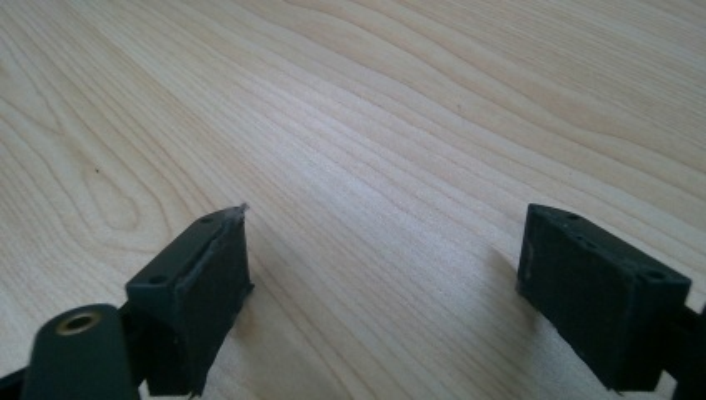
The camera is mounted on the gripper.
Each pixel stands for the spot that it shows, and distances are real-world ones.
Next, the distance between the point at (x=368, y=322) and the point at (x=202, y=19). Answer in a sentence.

The point at (x=368, y=322) and the point at (x=202, y=19) sit about 5.9 in from each other.

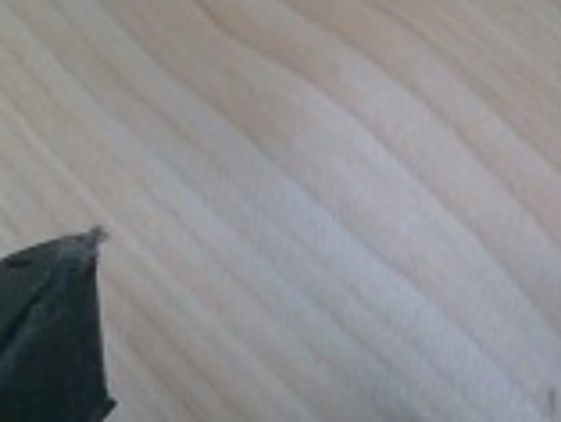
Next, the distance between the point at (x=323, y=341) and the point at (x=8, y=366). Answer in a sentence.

The point at (x=323, y=341) and the point at (x=8, y=366) sit about 2.9 in from each other.

